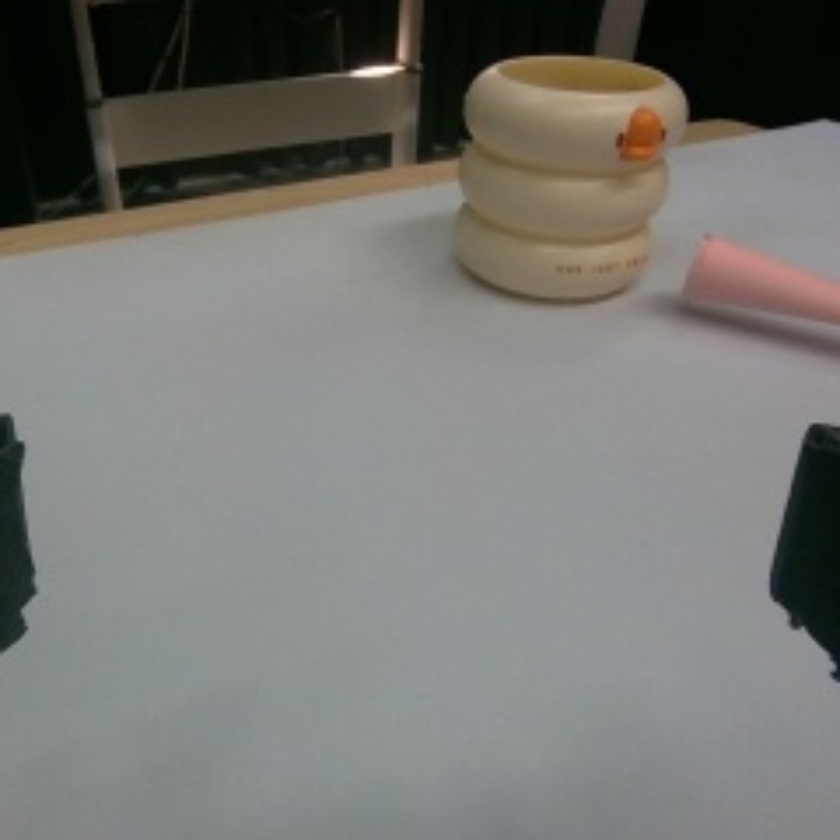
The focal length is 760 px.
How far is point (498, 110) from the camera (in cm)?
34.6
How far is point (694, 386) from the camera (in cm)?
32.1
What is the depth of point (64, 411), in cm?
30.7
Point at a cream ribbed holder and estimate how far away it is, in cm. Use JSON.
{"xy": [572, 117], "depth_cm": 32.9}
